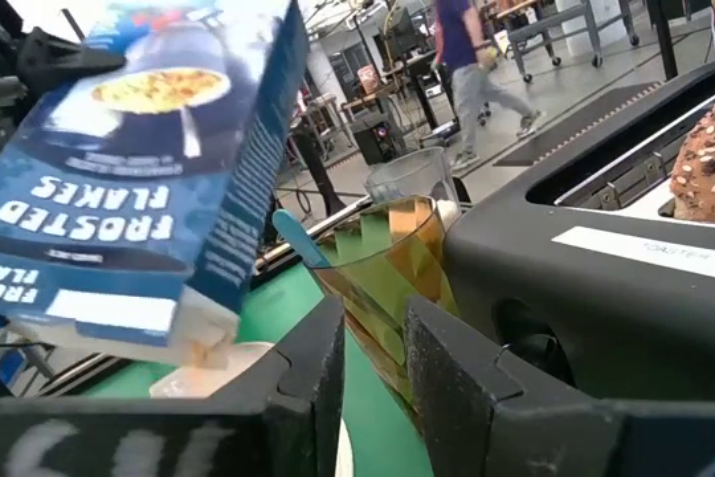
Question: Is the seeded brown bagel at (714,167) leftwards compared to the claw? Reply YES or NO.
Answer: NO

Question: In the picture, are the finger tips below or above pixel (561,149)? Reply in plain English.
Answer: In the picture, the finger tips are below pixel (561,149).

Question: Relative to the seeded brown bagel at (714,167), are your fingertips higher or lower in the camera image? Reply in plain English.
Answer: In the camera image, the fingertips appear lower than the seeded brown bagel at (714,167).

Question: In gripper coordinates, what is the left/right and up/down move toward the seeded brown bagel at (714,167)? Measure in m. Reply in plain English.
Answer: To center the seeded brown bagel at (714,167) on the tool axis, the gripper moves 0.134 m right and 0.025 m up.

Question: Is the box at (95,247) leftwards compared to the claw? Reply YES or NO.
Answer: YES

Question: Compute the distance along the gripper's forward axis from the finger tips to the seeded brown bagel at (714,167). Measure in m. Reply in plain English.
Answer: Depth-wise, along the approach, the seeded brown bagel at (714,167) lies in front of the fingers by 0.063 m.

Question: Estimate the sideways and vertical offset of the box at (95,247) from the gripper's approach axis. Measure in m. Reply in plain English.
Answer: The in-plane displacement from the gripper axis to the box at (95,247) amounts to 0.161 m left and 0.044 m down.

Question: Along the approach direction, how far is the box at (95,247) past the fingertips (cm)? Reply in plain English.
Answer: Along the gripper's pointing direction, the box at (95,247) lies ahead of the fingertips by 15.7 cm.

